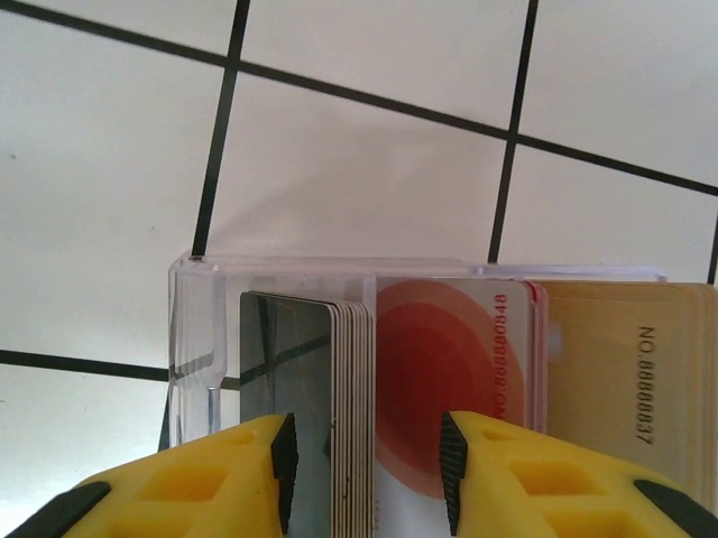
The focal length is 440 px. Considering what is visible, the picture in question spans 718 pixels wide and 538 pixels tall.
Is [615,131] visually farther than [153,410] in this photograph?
Yes

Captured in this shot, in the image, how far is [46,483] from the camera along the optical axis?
130 mm

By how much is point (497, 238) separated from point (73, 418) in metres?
0.15

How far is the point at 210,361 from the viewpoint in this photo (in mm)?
140

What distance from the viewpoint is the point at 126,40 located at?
132 millimetres

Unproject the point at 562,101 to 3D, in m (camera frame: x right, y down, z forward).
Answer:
(0.077, -0.065, 0.165)

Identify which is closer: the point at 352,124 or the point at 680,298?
the point at 680,298

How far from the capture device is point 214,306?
0.14 m

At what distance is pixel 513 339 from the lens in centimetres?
9.7

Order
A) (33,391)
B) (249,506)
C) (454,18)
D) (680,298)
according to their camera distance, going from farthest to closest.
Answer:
(454,18) > (33,391) > (680,298) > (249,506)

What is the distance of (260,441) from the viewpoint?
0.08 m

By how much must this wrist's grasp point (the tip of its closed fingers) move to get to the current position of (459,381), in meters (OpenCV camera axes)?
(0.020, -0.010, 0.005)

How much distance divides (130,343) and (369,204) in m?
0.09

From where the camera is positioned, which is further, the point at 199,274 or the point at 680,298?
the point at 199,274

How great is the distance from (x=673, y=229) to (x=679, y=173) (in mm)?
23

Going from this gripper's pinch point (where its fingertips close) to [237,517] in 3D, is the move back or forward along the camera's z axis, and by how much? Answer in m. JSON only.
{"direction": "back", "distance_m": 0.035}

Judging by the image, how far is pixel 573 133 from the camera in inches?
6.55

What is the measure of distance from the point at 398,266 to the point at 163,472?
10.0 centimetres

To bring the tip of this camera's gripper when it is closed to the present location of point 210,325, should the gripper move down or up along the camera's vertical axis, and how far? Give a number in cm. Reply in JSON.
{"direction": "up", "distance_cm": 1.8}

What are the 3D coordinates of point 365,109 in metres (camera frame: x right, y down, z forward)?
(0.002, -0.055, 0.149)

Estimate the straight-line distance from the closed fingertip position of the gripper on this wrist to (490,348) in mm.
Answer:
33

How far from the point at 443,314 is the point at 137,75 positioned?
11.6 cm

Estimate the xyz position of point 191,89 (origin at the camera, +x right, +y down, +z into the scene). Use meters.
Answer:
(-0.052, -0.057, 0.137)

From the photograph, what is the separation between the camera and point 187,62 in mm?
136

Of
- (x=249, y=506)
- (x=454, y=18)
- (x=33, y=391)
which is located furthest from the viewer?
(x=454, y=18)

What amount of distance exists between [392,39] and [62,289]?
132 millimetres

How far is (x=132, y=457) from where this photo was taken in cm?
13.5
